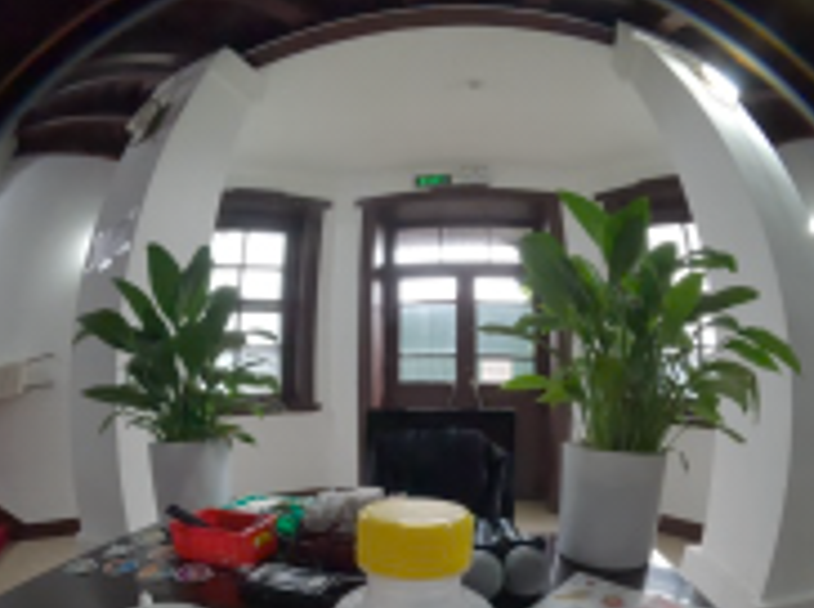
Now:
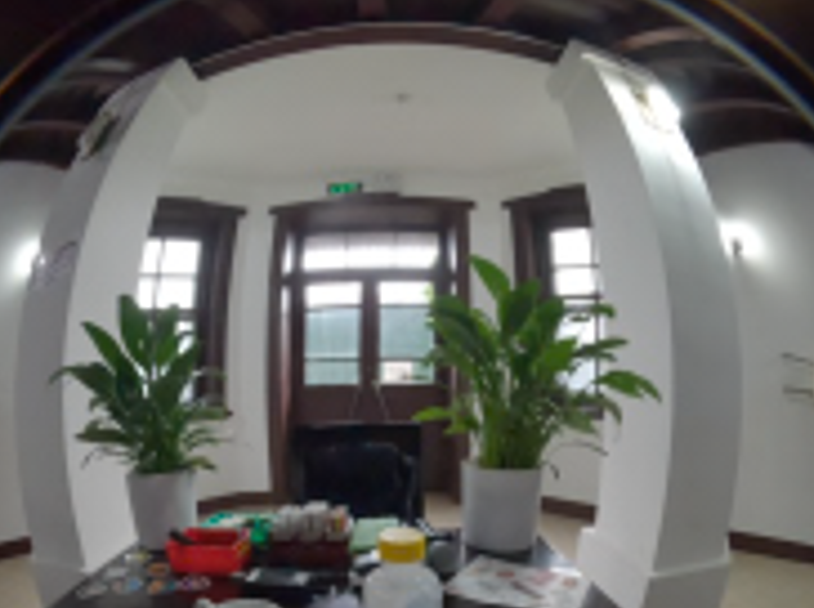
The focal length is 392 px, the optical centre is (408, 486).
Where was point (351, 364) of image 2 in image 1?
[447, 360]
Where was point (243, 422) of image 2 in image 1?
[332, 416]
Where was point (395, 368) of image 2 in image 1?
[494, 367]
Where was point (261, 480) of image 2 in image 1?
[350, 477]
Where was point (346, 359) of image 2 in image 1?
[442, 355]
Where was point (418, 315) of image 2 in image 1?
[516, 312]
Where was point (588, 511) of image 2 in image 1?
[694, 530]
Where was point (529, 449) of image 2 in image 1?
[649, 428]
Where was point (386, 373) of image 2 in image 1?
[485, 372]
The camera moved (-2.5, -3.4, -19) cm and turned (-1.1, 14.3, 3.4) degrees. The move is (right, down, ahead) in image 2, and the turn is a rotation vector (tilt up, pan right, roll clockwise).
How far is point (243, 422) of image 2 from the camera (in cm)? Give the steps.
In image 1: (332, 416)
Lens distortion: too large to triangulate
Estimated depth ≈ 325.3 cm
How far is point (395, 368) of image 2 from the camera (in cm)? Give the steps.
In image 1: (494, 367)
Lens distortion: small
Without the rotation = (494, 367) rotated by (1.1, -14.3, -3.4) degrees = (388, 359)
Parallax in y = 359 − 368 = -9 px, too small to triangulate
Estimated depth ≈ 349.2 cm
